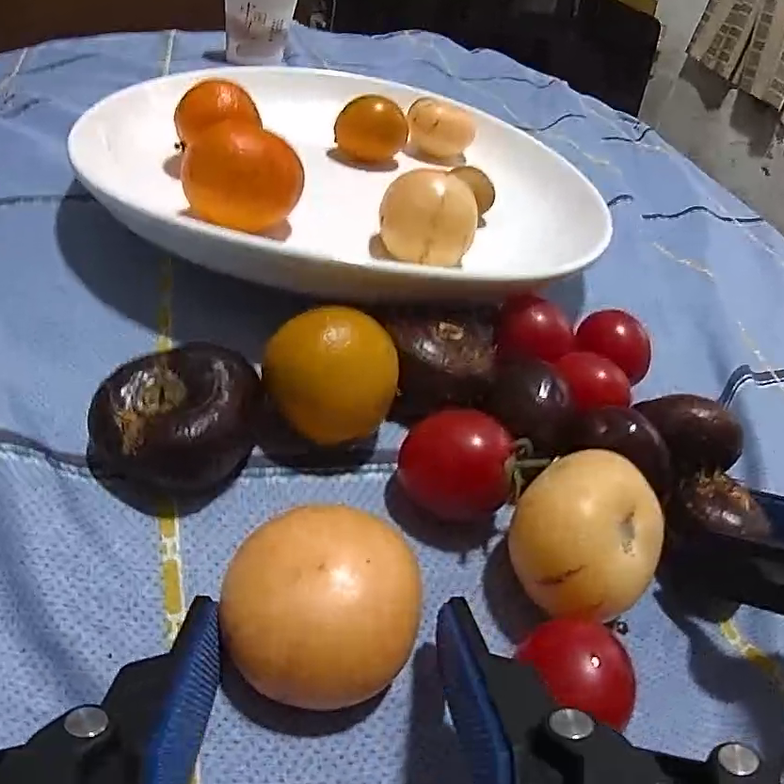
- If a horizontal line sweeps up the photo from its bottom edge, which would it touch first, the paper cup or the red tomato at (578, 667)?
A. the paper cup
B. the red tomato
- B
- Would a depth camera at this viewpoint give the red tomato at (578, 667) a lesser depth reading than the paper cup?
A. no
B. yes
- B
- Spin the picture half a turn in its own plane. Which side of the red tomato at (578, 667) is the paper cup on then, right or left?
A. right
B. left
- A
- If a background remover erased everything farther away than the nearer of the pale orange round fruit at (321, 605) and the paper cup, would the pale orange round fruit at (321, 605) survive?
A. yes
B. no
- A
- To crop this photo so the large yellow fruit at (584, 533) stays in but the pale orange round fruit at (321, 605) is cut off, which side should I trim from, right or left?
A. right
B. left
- B
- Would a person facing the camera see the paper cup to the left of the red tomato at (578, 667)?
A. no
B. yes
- A
